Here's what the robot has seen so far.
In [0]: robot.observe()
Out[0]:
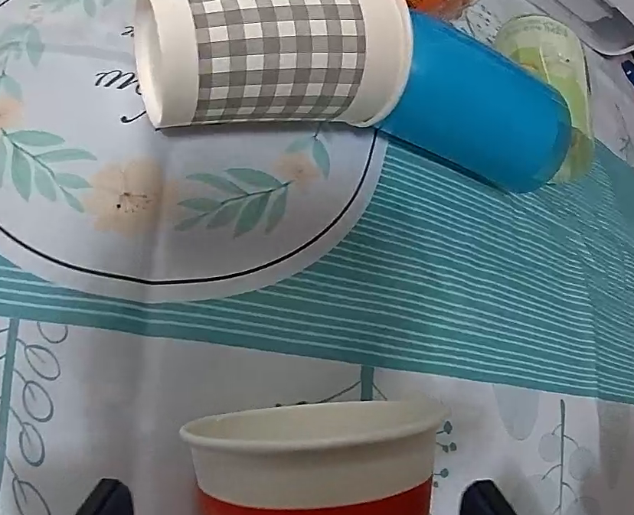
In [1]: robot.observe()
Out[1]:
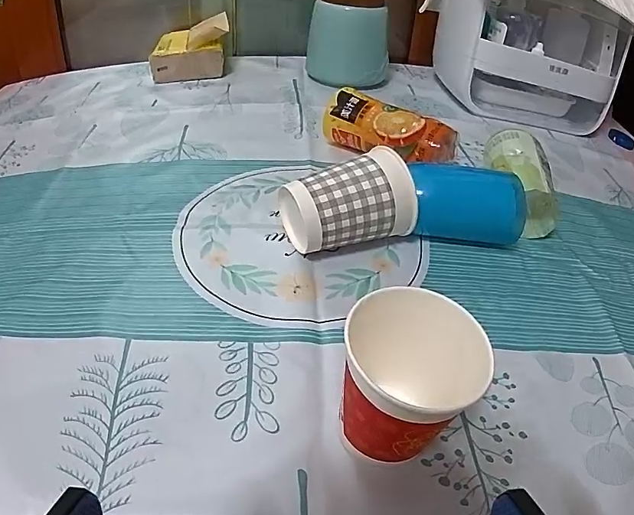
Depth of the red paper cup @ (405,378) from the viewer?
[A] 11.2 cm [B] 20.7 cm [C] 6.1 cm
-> [B]
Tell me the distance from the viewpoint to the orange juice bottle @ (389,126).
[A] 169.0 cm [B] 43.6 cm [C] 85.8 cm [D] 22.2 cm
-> [B]
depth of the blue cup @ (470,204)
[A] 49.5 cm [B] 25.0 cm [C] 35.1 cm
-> [C]
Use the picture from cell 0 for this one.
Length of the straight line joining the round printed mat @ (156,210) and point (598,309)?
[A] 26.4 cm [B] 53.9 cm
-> [A]
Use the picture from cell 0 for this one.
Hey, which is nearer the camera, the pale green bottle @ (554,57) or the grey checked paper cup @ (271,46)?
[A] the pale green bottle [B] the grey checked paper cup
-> [B]
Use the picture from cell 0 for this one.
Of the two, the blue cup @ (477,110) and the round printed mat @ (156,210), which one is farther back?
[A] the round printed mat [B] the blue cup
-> [B]
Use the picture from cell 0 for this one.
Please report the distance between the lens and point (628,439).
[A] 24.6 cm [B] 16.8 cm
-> [A]
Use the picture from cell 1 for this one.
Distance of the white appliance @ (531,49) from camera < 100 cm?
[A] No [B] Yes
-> [B]
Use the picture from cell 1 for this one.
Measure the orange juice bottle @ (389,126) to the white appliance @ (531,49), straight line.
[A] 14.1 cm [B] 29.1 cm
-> [B]
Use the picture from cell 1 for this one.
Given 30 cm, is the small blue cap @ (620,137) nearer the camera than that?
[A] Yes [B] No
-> [B]
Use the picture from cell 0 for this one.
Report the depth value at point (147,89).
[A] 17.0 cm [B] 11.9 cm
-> [A]
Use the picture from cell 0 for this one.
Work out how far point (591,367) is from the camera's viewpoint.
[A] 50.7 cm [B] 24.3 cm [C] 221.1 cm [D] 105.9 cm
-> [B]
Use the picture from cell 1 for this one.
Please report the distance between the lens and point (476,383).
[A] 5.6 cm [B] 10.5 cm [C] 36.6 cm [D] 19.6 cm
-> [D]
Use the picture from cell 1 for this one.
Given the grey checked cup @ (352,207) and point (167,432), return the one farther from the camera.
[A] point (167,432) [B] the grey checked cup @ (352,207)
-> [B]
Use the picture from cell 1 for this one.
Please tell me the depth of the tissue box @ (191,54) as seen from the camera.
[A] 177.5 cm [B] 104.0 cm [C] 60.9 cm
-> [C]
